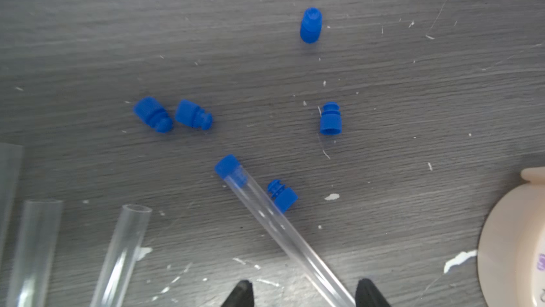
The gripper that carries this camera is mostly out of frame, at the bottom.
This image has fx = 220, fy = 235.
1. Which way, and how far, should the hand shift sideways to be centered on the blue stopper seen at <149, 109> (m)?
Left: 0.097 meters
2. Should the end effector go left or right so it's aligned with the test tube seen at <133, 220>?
Left
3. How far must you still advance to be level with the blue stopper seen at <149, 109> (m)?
Around 0.080 meters
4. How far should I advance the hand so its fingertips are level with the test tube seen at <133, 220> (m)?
Around 0.056 meters
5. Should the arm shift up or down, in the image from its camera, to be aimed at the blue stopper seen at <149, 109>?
Up
